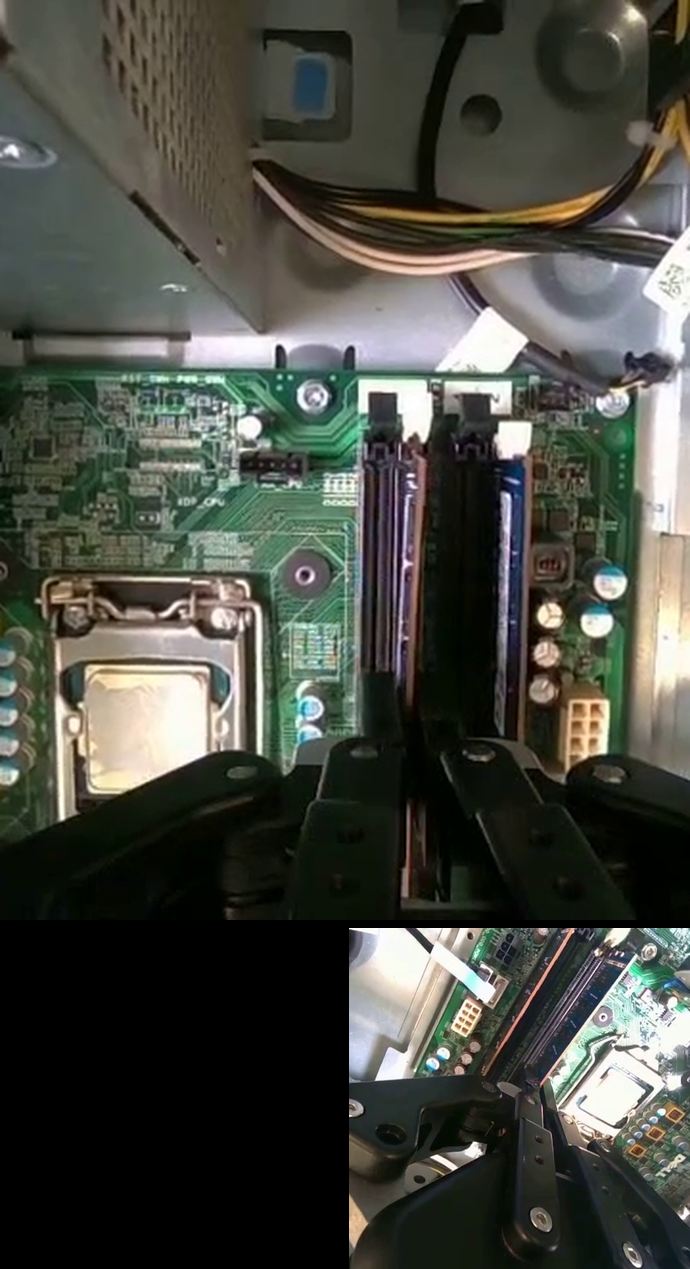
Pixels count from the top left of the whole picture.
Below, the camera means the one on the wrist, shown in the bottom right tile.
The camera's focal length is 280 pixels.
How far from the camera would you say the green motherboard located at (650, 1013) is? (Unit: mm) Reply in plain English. The distance from the camera to the green motherboard located at (650, 1013) is 163 mm.
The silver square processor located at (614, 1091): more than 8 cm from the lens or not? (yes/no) yes
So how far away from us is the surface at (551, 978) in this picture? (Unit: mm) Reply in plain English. From where the picture was taken, the surface at (551, 978) is about 147 mm away.
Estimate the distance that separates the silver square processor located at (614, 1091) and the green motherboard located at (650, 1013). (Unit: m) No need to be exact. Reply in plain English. The silver square processor located at (614, 1091) and the green motherboard located at (650, 1013) are 0.05 m apart.
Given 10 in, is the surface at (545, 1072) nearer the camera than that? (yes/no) yes
